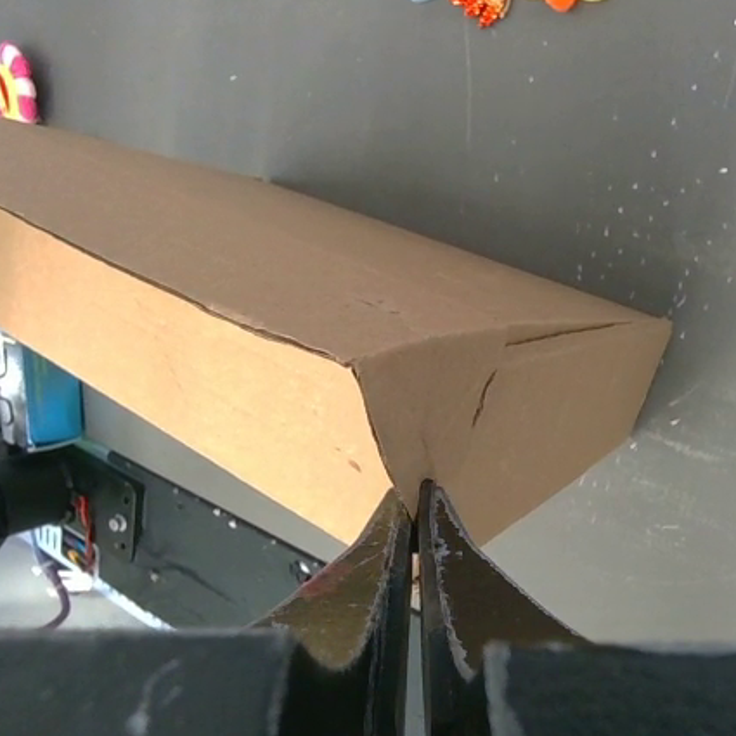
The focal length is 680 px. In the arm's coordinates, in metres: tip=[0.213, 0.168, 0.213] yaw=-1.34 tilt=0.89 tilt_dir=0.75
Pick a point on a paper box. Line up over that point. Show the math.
Paper box: pixel (336, 355)
Spot straight below the gripper: (516, 456)
Offset right in the image ≈ -0.010 m
Offset up in the image ≈ 0.031 m
Image right, in the arm's axes = (cos(yaw), sin(yaw)) = (cos(-1.34), sin(-1.34)) = (0.229, -0.973)
Image up, in the arm's axes = (-sin(yaw), cos(yaw)) = (0.973, 0.229)
Move = offset right × image right + offset up × image up = -0.010 × (0.229, -0.973) + 0.031 × (0.973, 0.229) = (0.028, 0.017) m
Target = tip + move = (0.213, 0.168) + (0.028, 0.017) = (0.241, 0.185) m
Distance to move = √(0.028² + 0.017²) = 0.033 m
Lined up before the move (within 0.02 m)? 0.033 ≥ 0.02, so no
